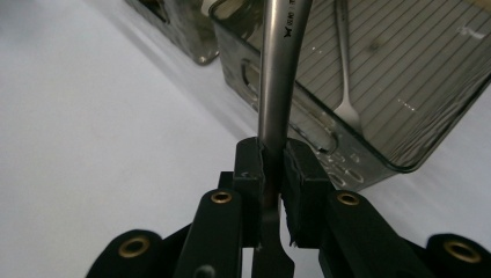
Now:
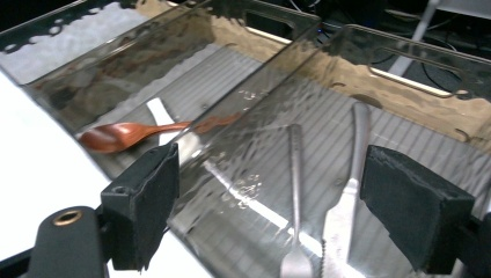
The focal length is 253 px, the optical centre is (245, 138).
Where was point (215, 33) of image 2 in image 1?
out of view
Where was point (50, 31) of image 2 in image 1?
out of view
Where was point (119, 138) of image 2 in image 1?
out of view
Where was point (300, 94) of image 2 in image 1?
out of view
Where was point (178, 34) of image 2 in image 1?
out of view
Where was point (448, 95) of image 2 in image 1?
out of view
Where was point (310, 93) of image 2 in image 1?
out of view
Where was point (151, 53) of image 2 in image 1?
out of view
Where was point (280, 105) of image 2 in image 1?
out of view
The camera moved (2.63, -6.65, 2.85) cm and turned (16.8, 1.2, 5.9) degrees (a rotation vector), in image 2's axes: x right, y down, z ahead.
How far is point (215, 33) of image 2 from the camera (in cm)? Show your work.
Same point in image 1: out of view, so can't triangulate
Estimated depth: about 38.9 cm
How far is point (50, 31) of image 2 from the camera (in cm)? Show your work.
Same point in image 1: out of view, so can't triangulate
Estimated depth: about 36.1 cm
